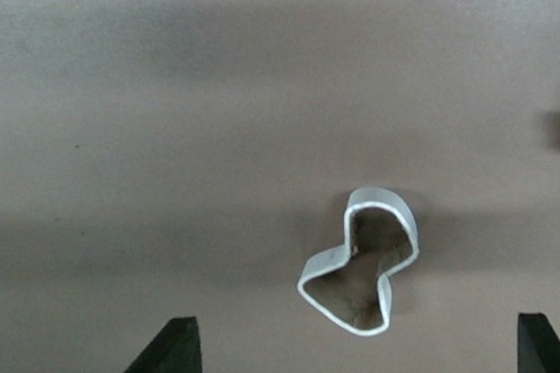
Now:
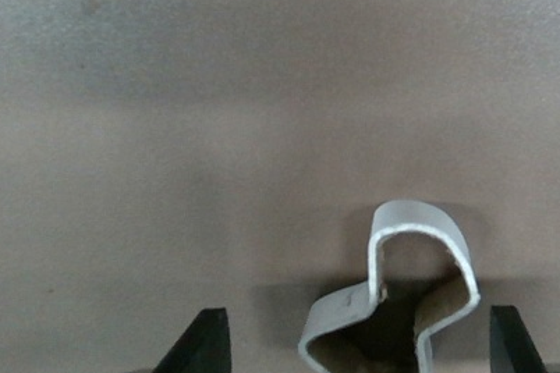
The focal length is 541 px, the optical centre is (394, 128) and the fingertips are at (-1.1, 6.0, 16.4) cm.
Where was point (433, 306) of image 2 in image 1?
[389, 259]
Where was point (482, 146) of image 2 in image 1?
[423, 150]
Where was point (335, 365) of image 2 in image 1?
[322, 299]
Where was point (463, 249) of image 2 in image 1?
[407, 217]
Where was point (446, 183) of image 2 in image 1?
[398, 174]
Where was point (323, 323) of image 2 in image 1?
[314, 270]
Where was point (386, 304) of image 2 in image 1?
[357, 256]
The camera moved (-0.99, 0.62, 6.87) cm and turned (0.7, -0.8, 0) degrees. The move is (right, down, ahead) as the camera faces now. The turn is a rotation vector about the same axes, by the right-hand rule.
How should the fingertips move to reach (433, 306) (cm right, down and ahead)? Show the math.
Match in image 1: (389, 259)
Lens distortion: small
With the camera's turn undone = (389, 259) rotated by (-0.7, 0.8, 0) degrees = (397, 266)
Parallax in y = 266 - 306 = -40 px
Pixels from centre = 266 - 128 = 138 px
Depth = (focal length * move down - pixels from centre * move ahead) / parallax = (541 * 0.62 - 138 * 6.87) / (-40) = (335.42 - 948.06) / (-40) = -612.64 / (-40) = 15.3 cm
Right of the camera = (x - centre x) * depth / focal length = (433 - 394) * 15.3 / 541 = 1.1 cm
Down from the camera = (y - centre y) * depth / focal length = (306 - 128) * 15.3 / 541 = 5.0 cm
From the fingertips = (right, down, depth) - fingertips = (1.1, 5.0, 15.3) - (-1.1, 6.0, 16.4) = (2.2, -1.0, -1.1) cm
Between the fingers? maybe
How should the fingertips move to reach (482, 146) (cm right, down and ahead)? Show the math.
Match in image 1: (423, 150)
Lens distortion: small
With the camera's turn undone = (423, 150) rotated by (-0.7, 0.8, 0) degrees = (431, 157)
Parallax in x = 431 - 482 = -51 px
Pixels from centre = 431 - 394 = 37 px
Depth = (focal length * move right - pixels from centre * move ahead) / parallax = (541 * (-0.99) - 37 * 6.87) / (-51) = (-535.59 - 254.19) / (-51) = -789.78 / (-51) = 15.5 cm
Right of the camera = (x - centre x) * depth / focal length = (482 - 394) * 15.5 / 541 = 2.5 cm
Down from the camera = (y - centre y) * depth / focal length = (146 - 128) * 15.5 / 541 = 0.5 cm
From the fingertips = (right, down, depth) - fingertips = (2.5, 0.5, 15.5) - (-1.1, 6.0, 16.4) = (3.6, -5.5, -0.9) cm
Between the fingers? no
